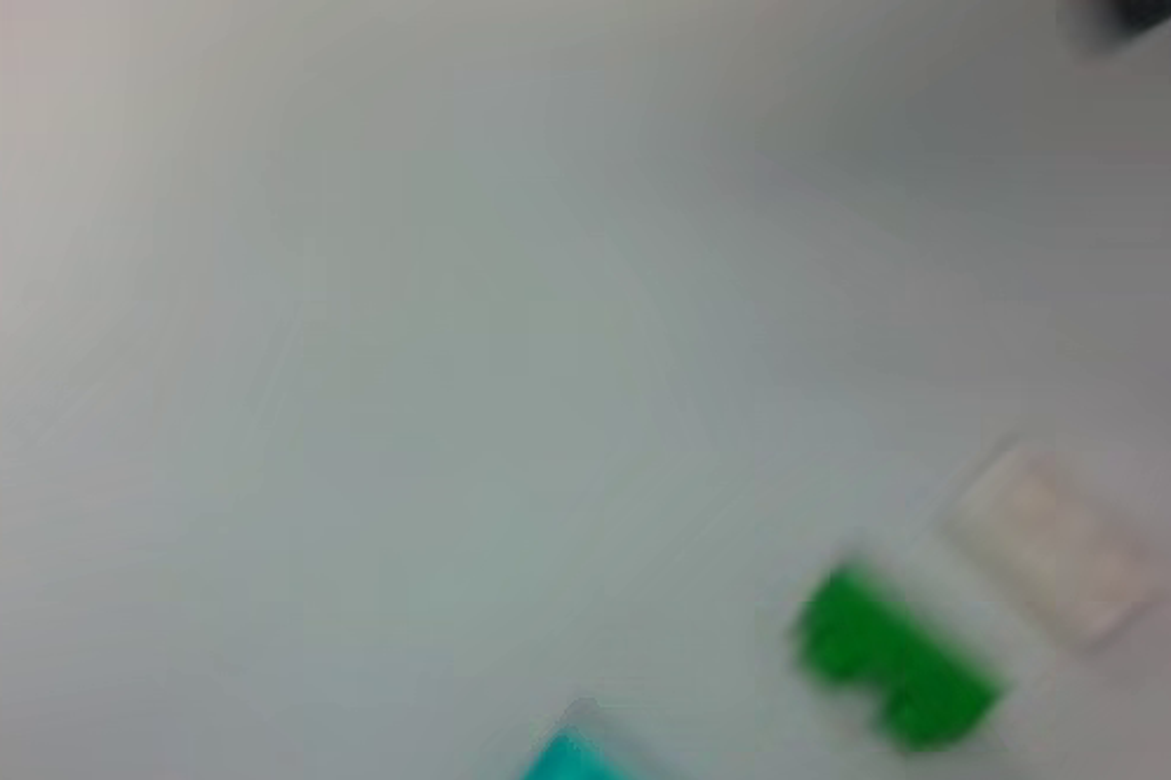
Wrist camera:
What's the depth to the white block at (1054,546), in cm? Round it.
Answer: Looks like 23 cm.
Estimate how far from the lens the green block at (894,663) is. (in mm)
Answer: I'd estimate 223 mm.
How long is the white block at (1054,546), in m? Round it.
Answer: Maybe 0.03 m.
